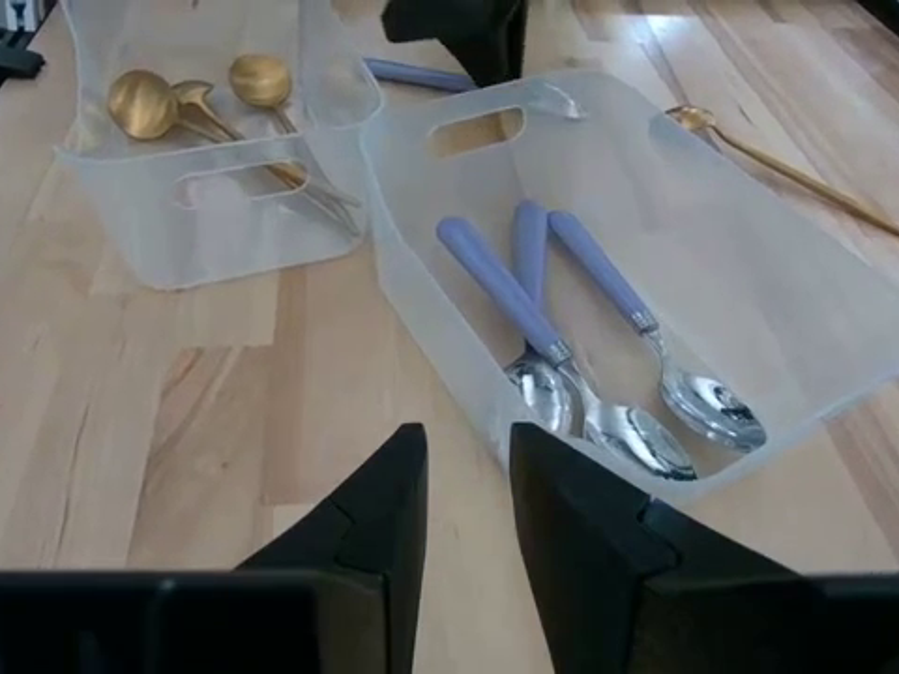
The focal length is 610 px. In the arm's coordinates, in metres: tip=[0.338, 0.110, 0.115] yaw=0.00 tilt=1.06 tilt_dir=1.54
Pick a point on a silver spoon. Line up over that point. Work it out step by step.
Silver spoon: pixel (624, 431)
Spot straight below the gripper: (431, 641)
Offset right in the image ~ 0.080 m
Offset up in the image ~ 0.078 m
Image right, in the arm's axes = (cos(yaw), sin(yaw)) = (cos(0.00), sin(0.00)) = (1.000, 0.000)
Image up, in the arm's axes = (-sin(yaw), cos(yaw)) = (0.000, 1.000)
Move = offset right * image right + offset up * image up = 0.080 * (1.000, 0.000) + 0.078 * (0.000, 1.000) = (0.080, 0.078) m
New position = tip + move = (0.338, 0.110) + (0.080, 0.078) = (0.418, 0.188) m
Length of the move = sqrt(0.080**2 + 0.078**2) = 0.112 m
Lined up before the move (within 0.02 m)? 0.112 >= 0.02, so no
